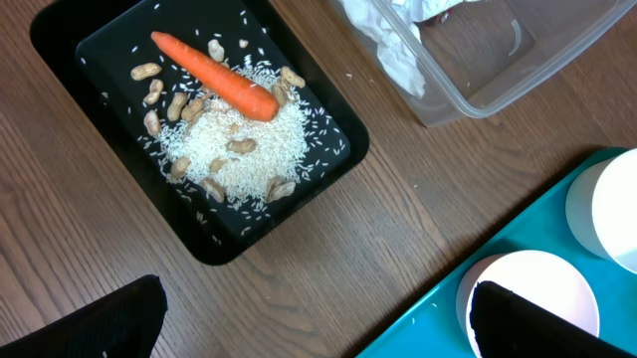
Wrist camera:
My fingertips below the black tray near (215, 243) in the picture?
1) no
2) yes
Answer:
2) yes
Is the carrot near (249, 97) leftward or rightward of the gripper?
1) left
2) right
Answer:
1) left
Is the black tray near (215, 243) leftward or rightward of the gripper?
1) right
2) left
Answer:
2) left
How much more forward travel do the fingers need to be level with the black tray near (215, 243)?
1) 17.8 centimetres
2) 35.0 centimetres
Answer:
1) 17.8 centimetres
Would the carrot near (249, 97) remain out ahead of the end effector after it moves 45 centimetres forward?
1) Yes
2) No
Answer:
2) No
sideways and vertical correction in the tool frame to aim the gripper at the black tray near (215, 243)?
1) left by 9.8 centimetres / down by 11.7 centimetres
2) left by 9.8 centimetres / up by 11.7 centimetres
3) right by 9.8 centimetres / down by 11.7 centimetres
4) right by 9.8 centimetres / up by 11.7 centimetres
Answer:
1) left by 9.8 centimetres / down by 11.7 centimetres
